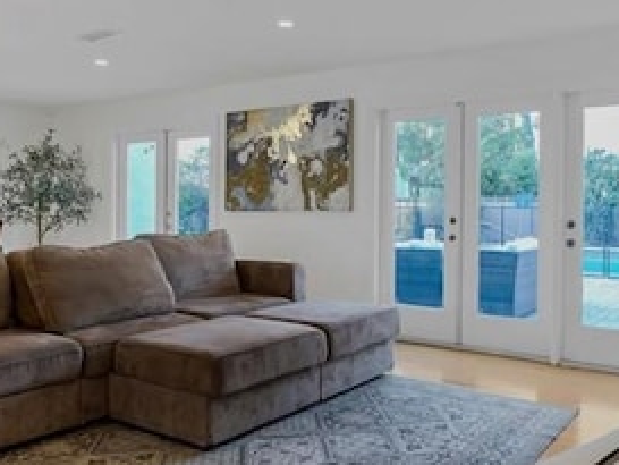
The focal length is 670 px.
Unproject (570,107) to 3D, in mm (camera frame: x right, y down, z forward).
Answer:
(1801, -865, 4539)

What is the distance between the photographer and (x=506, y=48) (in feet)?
15.7

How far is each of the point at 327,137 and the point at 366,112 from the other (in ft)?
1.38

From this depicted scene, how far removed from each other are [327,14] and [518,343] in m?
2.66

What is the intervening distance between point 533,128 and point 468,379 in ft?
6.01

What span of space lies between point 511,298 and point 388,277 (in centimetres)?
107

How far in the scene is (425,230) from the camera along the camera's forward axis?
5319mm

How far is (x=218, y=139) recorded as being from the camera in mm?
6628

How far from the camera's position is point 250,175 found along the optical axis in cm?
632

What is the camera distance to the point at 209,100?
264 inches

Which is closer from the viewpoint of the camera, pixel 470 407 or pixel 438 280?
pixel 470 407

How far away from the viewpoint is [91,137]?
7944 mm

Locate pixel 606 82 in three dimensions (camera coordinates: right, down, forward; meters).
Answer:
(1.97, -0.99, 4.34)

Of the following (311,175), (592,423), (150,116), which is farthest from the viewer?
(150,116)

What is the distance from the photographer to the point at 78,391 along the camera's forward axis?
320 centimetres

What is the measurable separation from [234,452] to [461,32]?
3.11 meters

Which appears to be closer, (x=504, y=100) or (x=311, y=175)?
(x=504, y=100)

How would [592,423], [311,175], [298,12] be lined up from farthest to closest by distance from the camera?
1. [311,175]
2. [298,12]
3. [592,423]

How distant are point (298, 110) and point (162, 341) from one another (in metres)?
3.31

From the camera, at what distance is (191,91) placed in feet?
22.5

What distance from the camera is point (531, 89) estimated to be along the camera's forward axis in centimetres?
466

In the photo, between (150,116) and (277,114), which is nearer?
(277,114)

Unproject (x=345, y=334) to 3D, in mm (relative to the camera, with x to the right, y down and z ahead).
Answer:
(206, 562, 3729)
